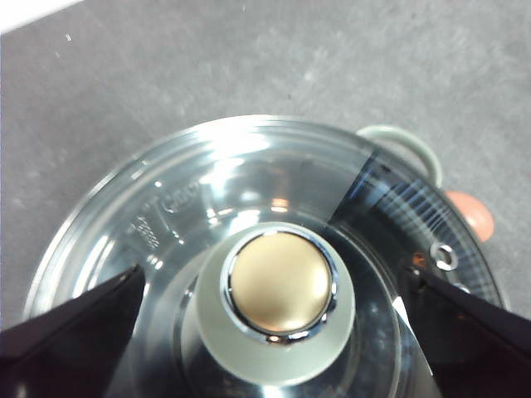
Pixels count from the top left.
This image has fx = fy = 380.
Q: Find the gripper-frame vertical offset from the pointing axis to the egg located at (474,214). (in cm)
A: 6.0 centimetres down.
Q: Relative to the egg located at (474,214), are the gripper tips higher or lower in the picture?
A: Lower.
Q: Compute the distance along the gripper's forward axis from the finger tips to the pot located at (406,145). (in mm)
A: About 155 millimetres.
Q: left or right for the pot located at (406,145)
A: Right.
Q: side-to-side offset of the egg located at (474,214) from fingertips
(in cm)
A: 18.0 centimetres to the right.
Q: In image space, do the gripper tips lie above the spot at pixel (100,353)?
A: Yes.
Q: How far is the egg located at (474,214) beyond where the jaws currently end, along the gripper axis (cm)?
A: About 20.6 centimetres.
